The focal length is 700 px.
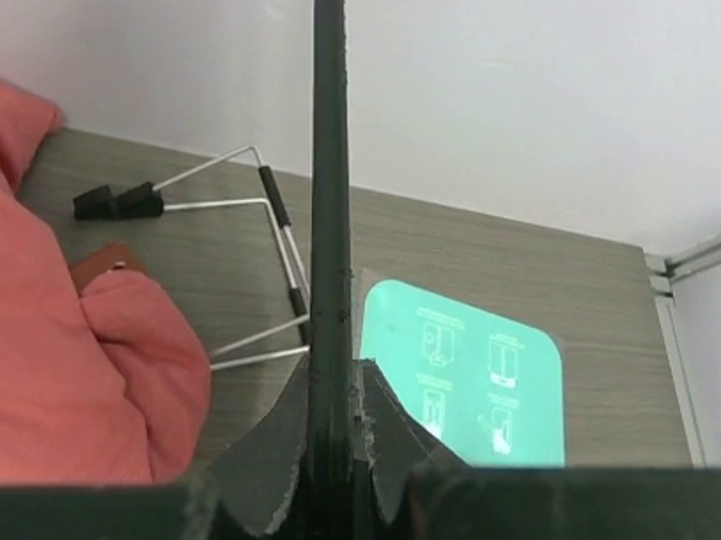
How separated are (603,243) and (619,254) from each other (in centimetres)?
2.9

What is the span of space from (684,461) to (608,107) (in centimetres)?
45.1

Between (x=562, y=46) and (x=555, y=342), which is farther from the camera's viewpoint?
(x=555, y=342)

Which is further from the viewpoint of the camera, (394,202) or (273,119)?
(394,202)

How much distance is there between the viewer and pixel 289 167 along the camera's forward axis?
0.686m

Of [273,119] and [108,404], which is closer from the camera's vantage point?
[108,404]

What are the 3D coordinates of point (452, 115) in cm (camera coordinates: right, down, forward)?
(8.3, -13.9, 63.0)

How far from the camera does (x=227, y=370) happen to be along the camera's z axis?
583mm

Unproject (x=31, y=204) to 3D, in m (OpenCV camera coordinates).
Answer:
(-0.263, -0.052, 0.552)

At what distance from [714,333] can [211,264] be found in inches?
27.53

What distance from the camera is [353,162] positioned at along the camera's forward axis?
2.250 feet

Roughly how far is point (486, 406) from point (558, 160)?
262 mm

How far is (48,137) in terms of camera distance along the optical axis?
58.1 centimetres

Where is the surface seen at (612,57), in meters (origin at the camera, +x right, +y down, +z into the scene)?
(0.206, -0.174, 0.571)

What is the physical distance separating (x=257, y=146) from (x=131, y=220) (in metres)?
0.136

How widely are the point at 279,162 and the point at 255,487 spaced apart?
611 mm

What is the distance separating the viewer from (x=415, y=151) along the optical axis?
678mm

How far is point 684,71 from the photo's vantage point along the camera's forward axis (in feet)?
1.949

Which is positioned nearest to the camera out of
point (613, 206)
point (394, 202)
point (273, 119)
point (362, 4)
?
point (362, 4)

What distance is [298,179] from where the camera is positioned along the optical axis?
2.295ft

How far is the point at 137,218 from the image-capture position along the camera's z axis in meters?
0.593

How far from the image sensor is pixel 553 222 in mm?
853

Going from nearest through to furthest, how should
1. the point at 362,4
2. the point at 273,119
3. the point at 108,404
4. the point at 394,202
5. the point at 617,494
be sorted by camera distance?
the point at 617,494
the point at 108,404
the point at 362,4
the point at 273,119
the point at 394,202
